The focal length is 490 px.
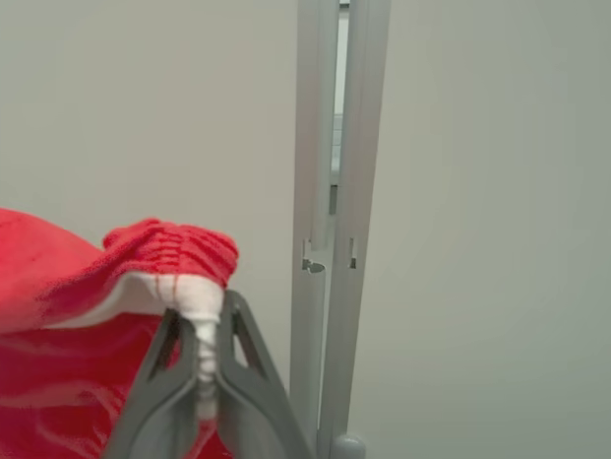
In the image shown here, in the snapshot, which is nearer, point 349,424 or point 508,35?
point 508,35

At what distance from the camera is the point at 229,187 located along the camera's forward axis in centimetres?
47.9

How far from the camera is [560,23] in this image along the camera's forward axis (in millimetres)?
432

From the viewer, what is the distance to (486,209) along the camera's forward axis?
1.555ft

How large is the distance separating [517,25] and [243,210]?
267mm

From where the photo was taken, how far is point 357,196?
48.1 centimetres

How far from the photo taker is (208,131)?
0.465 meters

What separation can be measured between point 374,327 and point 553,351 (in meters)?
0.158

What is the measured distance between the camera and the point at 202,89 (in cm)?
45.3

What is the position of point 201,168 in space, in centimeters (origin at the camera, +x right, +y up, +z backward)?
(-10.2, 6.0, -47.5)

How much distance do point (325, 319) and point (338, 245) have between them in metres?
0.080

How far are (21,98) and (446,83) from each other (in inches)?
16.02

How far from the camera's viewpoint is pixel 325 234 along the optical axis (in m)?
0.490

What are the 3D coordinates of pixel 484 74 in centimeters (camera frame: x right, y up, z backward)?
(14.2, 12.5, -44.7)

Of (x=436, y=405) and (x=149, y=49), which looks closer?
(x=149, y=49)

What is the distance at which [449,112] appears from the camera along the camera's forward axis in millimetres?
457
